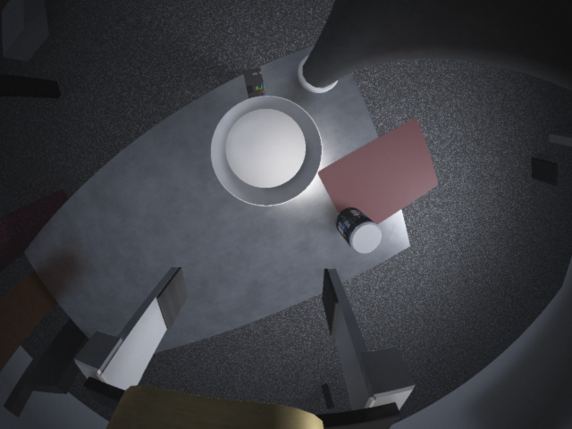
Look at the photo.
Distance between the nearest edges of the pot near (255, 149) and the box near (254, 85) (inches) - 0.6 in
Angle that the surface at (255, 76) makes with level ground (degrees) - 0°
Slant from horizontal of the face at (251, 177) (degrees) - 0°
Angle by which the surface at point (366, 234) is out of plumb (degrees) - 90°
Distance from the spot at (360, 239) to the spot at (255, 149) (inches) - 11.6 in
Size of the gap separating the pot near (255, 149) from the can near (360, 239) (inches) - 5.2 in
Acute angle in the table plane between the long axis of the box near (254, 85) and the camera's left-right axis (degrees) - 78°
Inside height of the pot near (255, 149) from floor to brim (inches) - 4.1 in
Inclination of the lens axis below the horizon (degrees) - 70°
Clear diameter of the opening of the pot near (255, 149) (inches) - 7.6 in
